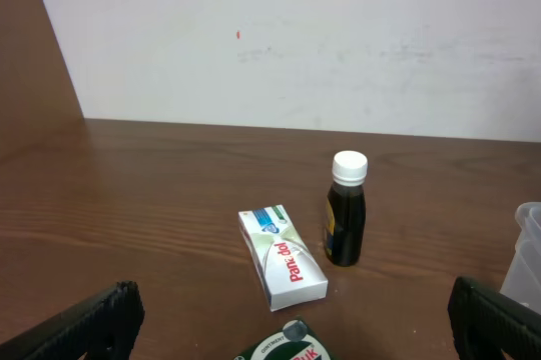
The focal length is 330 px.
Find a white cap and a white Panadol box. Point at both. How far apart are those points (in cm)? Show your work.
White cap: pixel (351, 161), depth: about 27.6 cm
White Panadol box: pixel (293, 279), depth: about 27.3 cm
Difference across the image: about 11.1 cm
Depth difference = 27.6 - 27.3 = 0.3 cm
Distance = sqrt(difference across the image^2 + depth difference^2) = sqrt(11.1^2 + 0.3^2) = 11.1 cm
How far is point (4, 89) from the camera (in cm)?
50.1
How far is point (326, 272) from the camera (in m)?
0.318
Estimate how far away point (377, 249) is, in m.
0.344
